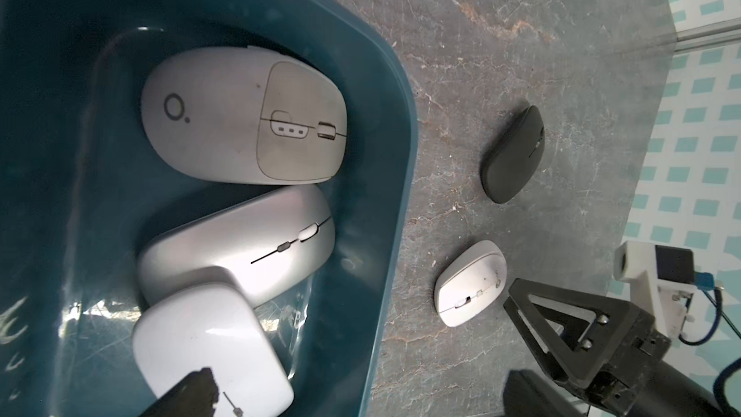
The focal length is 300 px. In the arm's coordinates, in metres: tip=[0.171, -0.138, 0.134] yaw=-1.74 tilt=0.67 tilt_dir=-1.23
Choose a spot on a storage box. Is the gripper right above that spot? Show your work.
Storage box: at (390, 218)
Going straight down, the gripper lands at: (259, 290)
Gap right in the picture ≈ 0.068 m
Gap up in the picture ≈ 0.037 m
Picture right, in the arm's axes = (cos(yaw), sin(yaw)) = (cos(-1.74), sin(-1.74)) = (-0.168, -0.986)
Picture up, in the arm's axes = (-sin(yaw), cos(yaw)) = (0.986, -0.168)
Move = gap right * picture right + gap up * picture up = 0.068 * (-0.168, -0.986) + 0.037 * (0.986, -0.168) = (0.025, -0.073) m
Goal = tip + move = (0.171, -0.138) + (0.025, -0.073) = (0.196, -0.211) m
Distance to move = sqrt(0.025^2 + (-0.073)^2) = 0.077 m
Lined up (within 0.02 m)? 0.077 >= 0.02, so no
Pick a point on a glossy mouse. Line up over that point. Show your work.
Glossy mouse: at (206, 345)
Going straight down, the gripper lands at: (259, 290)
Gap right in the picture ≈ -0.029 m
Gap up in the picture ≈ -0.020 m
Picture right, in the arm's axes = (cos(yaw), sin(yaw)) = (cos(-1.74), sin(-1.74)) = (-0.168, -0.986)
Picture up, in the arm's axes = (-sin(yaw), cos(yaw)) = (0.986, -0.168)
Move = gap right * picture right + gap up * picture up = -0.029 * (-0.168, -0.986) + (-0.020) * (0.986, -0.168) = (-0.015, 0.032) m
Goal = tip + move = (0.171, -0.138) + (-0.015, 0.032) = (0.156, -0.106) m
Distance to move = sqrt((-0.015)^2 + 0.032^2) = 0.035 m
Already lined up (within 0.02 m)? 0.035 >= 0.02, so no
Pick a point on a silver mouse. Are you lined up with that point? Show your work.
Silver mouse: at (240, 246)
Going straight down, the gripper lands at: (259, 290)
Gap right in the picture ≈ -0.009 m
Gap up in the picture ≈ 0.026 m
Picture right, in the arm's axes = (cos(yaw), sin(yaw)) = (cos(-1.74), sin(-1.74)) = (-0.168, -0.986)
Picture up, in the arm's axes = (-sin(yaw), cos(yaw)) = (0.986, -0.168)
Move = gap right * picture right + gap up * picture up = -0.009 * (-0.168, -0.986) + 0.026 * (0.986, -0.168) = (0.027, 0.005) m
Goal = tip + move = (0.171, -0.138) + (0.027, 0.005) = (0.198, -0.133) m
Distance to move = sqrt(0.027^2 + 0.005^2) = 0.027 m
Lined up (within 0.02 m)? 0.027 >= 0.02, so no
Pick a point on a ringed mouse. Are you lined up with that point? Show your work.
Ringed mouse: at (240, 114)
Going straight down, the gripper lands at: (259, 290)
Gap right in the picture ≈ -0.009 m
Gap up in the picture ≈ 0.088 m
Picture right, in the arm's axes = (cos(yaw), sin(yaw)) = (cos(-1.74), sin(-1.74)) = (-0.168, -0.986)
Picture up, in the arm's axes = (-sin(yaw), cos(yaw)) = (0.986, -0.168)
Move = gap right * picture right + gap up * picture up = -0.009 * (-0.168, -0.986) + 0.088 * (0.986, -0.168) = (0.088, -0.006) m
Goal = tip + move = (0.171, -0.138) + (0.088, -0.006) = (0.259, -0.144) m
Distance to move = sqrt(0.088^2 + (-0.006)^2) = 0.088 m
Lined up (within 0.02 m)? 0.088 >= 0.02, so no
